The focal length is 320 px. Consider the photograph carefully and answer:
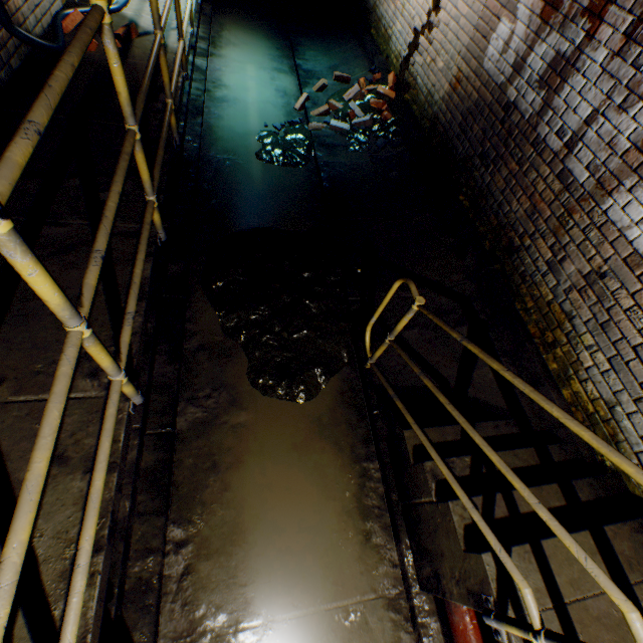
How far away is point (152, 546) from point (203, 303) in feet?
6.57

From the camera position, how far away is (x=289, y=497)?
251cm

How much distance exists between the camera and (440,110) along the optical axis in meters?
4.28

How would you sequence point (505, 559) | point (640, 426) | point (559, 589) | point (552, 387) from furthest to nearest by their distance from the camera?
point (552, 387)
point (640, 426)
point (559, 589)
point (505, 559)

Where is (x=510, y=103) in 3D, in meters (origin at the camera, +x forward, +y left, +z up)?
(3.18, -1.87, 2.15)

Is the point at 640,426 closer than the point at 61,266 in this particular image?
No

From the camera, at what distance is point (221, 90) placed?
545 centimetres

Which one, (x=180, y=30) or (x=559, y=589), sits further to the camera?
(x=180, y=30)

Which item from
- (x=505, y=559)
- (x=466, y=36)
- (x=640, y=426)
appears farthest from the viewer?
(x=466, y=36)

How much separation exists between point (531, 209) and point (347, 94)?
4.23m

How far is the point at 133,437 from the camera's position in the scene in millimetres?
2234

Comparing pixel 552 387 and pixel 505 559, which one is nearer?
pixel 505 559

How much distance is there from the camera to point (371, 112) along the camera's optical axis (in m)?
5.38

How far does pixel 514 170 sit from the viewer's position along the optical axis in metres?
3.14

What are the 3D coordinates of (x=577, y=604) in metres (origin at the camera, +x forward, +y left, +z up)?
(1.66, -1.32, -1.46)

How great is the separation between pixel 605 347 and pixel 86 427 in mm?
3382

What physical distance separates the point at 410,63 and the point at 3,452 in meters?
6.38

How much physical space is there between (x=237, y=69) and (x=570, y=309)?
22.0 ft

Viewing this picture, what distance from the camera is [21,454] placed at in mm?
1491

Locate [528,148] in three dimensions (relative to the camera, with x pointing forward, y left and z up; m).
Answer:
(2.99, -1.93, 1.61)

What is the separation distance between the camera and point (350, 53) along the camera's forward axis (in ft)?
21.5

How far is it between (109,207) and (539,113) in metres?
3.51

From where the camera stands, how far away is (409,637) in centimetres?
222
